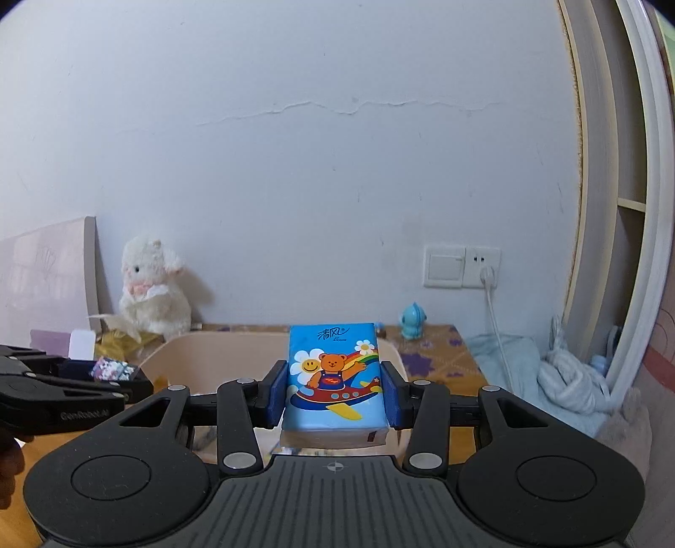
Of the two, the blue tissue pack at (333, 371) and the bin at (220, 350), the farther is the bin.
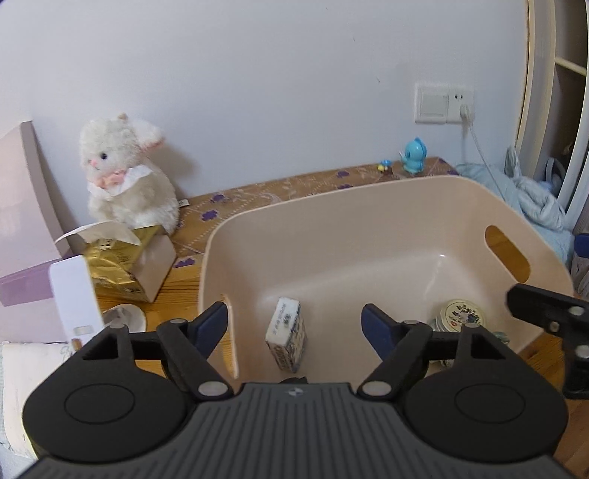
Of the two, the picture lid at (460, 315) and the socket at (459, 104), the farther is the socket.
